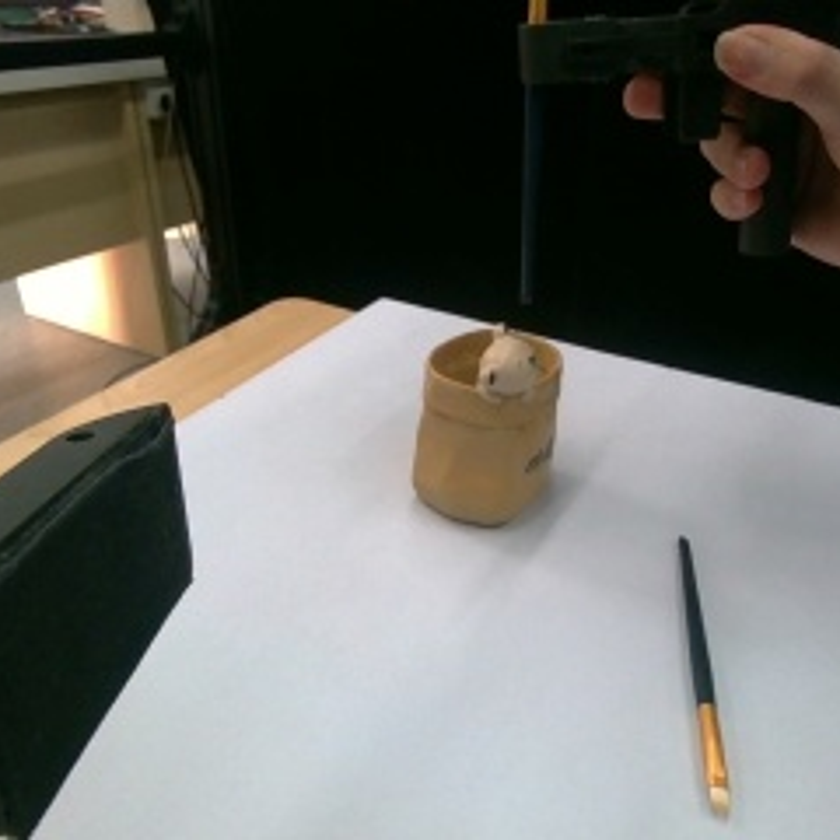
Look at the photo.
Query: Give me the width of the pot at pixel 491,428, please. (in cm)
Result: 6.8 cm.
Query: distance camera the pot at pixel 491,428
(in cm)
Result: 37.1 cm.
